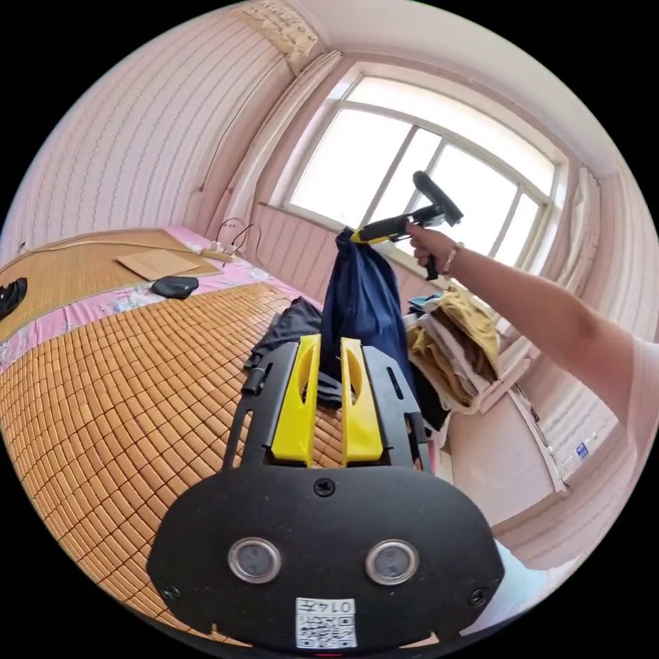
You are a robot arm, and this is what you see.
Q1. Camera distance of the spot at pixel x=418, y=351? Report lengths in cm.
A1. I'd say 37.5 centimetres.

Q2. Estimate the distance between the camera and the spot at pixel x=327, y=382. Report lengths in cm.
A2. 40.8 centimetres from the camera.

Q3. Straight-line distance, the spot at pixel x=327, y=382 to the spot at pixel x=418, y=351? Report lengths in cm.
A3. I get 20.2 centimetres.

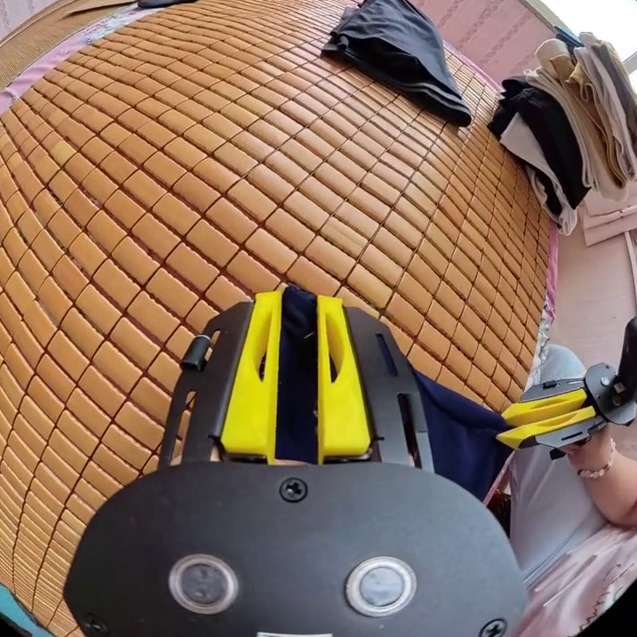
Q4. Camera distance of the spot at pixel x=456, y=449? Report lengths in cm.
A4. I'd say 20.8 centimetres.

Q5. Estimate the distance between the camera and the spot at pixel x=115, y=147. Report lengths in cm.
A5. 14.0 centimetres from the camera.

Q6. Straight-line distance, the spot at pixel x=264, y=82 to the spot at pixel x=456, y=449? Report lengths in cm.
A6. I get 43.0 centimetres.

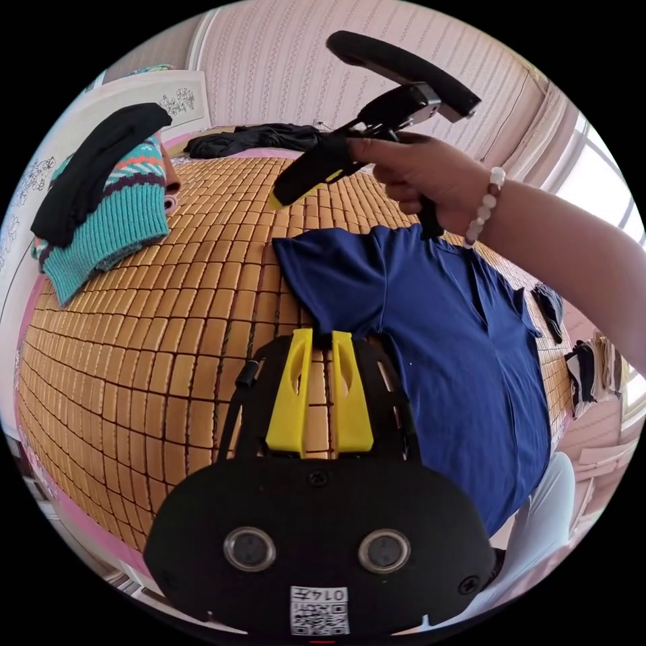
Q7. Camera distance of the spot at pixel x=223, y=316? Report lengths in cm.
A7. I'd say 17.1 centimetres.

Q8. Estimate the distance between the camera and the spot at pixel x=227, y=237. Report lengths in cm.
A8. 22.0 centimetres from the camera.

Q9. Straight-line distance, the spot at pixel x=223, y=316 to the spot at pixel x=227, y=237? Report lengths in cm.
A9. I get 12.7 centimetres.

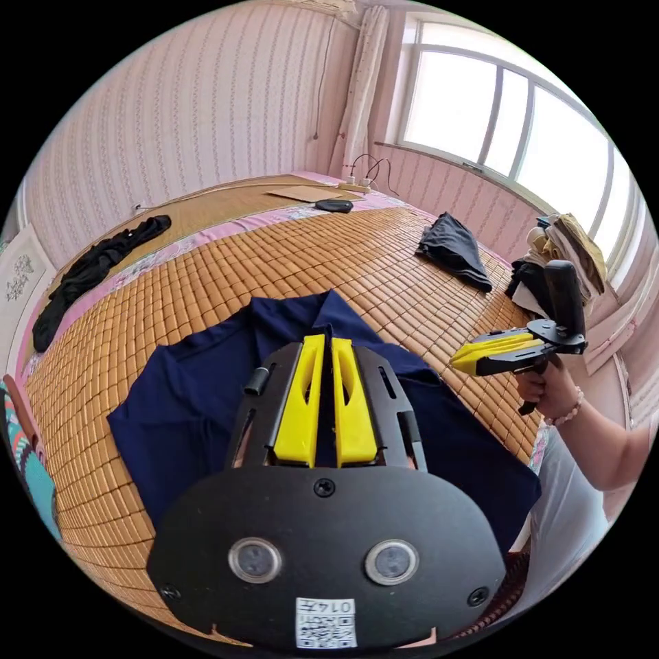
Q10. Camera distance of the spot at pixel x=277, y=337? Report lengths in cm.
A10. I'd say 26.3 centimetres.

Q11. Estimate the distance between the camera and the spot at pixel x=439, y=417. Report lengths in cm.
A11. 21.4 centimetres from the camera.

Q12. Straight-line distance, the spot at pixel x=439, y=417 to the spot at pixel x=332, y=258? Report lengths in cm.
A12. I get 37.1 centimetres.

